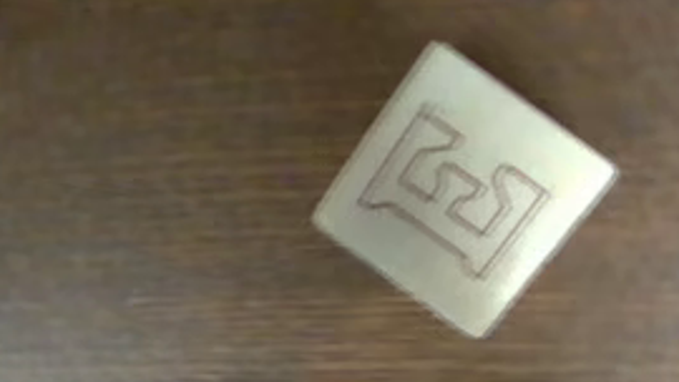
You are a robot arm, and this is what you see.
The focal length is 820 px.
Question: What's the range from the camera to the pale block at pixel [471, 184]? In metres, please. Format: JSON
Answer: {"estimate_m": 0.113}

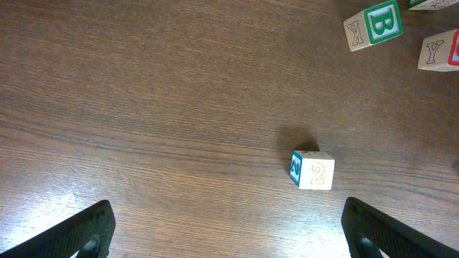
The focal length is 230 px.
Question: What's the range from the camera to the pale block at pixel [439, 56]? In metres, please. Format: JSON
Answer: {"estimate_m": 0.210}

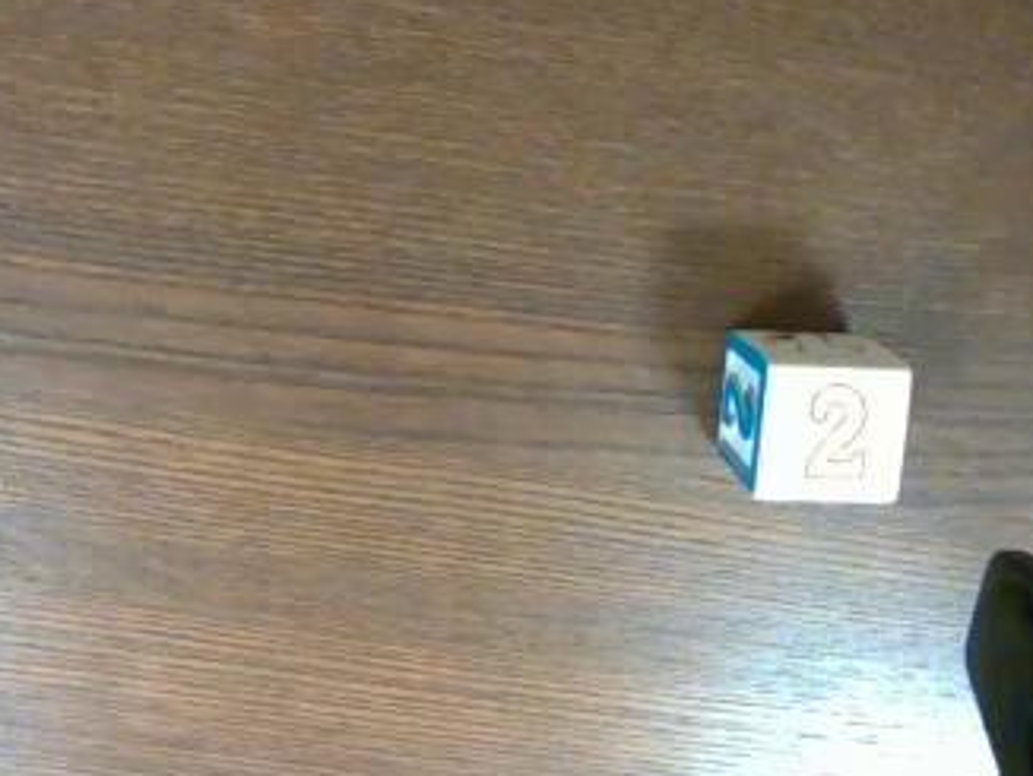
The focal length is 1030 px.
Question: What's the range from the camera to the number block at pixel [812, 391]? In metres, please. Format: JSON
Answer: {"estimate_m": 0.208}

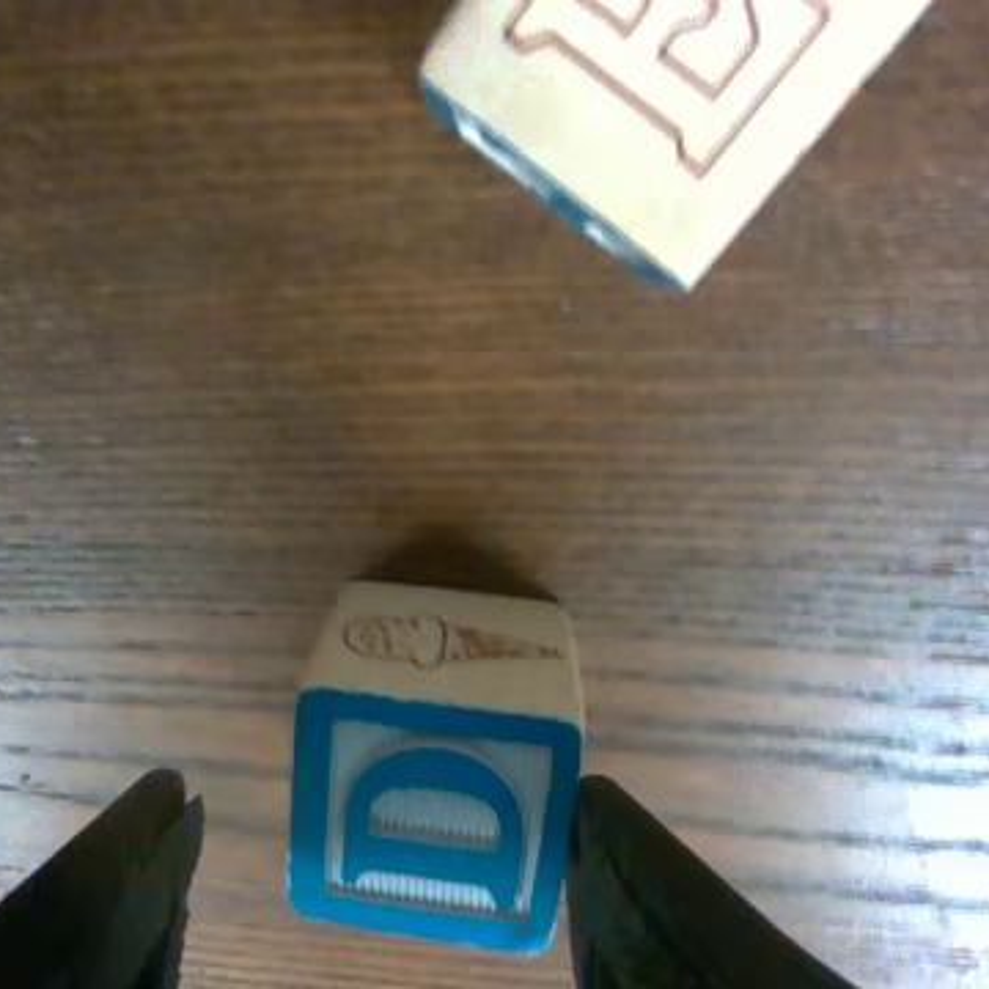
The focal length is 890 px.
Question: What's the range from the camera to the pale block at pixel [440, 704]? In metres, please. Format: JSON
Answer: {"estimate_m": 0.090}

